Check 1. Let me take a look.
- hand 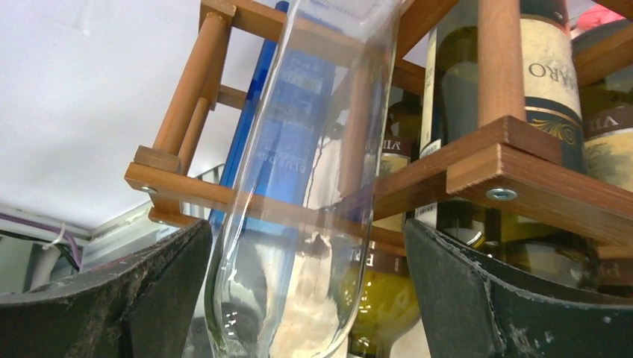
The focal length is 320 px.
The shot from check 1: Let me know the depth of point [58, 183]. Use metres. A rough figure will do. 0.43 m
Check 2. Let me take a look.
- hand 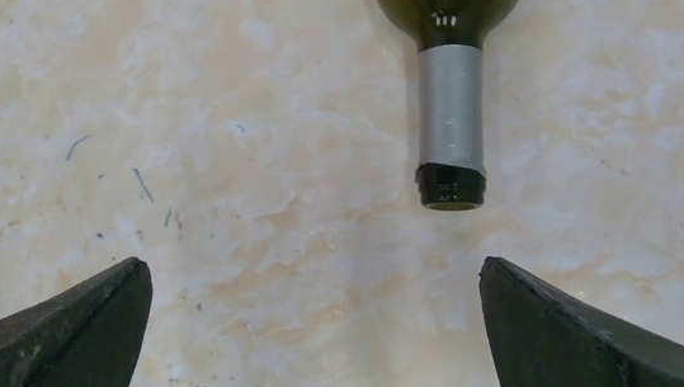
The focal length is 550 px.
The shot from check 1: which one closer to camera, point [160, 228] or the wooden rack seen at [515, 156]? the wooden rack seen at [515, 156]
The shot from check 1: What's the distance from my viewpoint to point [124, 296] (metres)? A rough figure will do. 0.08 m
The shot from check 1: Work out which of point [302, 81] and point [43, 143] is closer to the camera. point [302, 81]
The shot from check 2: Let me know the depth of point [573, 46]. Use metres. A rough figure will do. 0.28 m
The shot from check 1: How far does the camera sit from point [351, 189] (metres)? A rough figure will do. 0.13 m
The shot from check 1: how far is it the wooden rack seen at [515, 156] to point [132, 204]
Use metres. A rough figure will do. 0.55 m
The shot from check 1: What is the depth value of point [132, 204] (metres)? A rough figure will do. 0.51 m
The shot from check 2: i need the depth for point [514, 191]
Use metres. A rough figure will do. 0.27 m
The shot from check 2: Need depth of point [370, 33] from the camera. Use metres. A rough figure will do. 0.30 m
